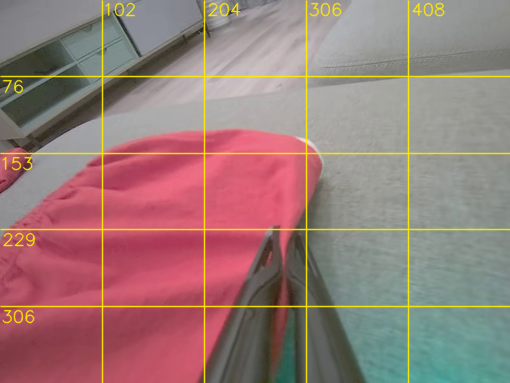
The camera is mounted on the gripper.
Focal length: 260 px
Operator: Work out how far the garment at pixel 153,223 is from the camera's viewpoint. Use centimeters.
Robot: 12.1
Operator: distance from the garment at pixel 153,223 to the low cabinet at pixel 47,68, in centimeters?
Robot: 215.5
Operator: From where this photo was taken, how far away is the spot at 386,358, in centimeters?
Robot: 7.9
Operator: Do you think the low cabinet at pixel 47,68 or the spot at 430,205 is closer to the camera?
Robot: spot at 430,205
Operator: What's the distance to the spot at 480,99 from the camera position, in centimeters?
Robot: 16.8
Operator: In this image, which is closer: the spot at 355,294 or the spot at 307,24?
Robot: spot at 355,294
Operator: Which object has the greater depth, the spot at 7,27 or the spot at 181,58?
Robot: spot at 181,58
